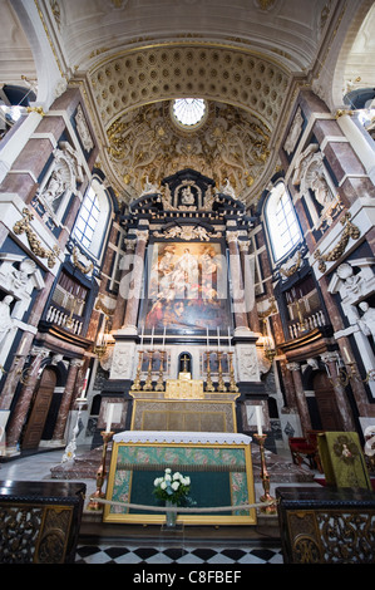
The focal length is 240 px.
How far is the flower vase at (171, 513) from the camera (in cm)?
306.9
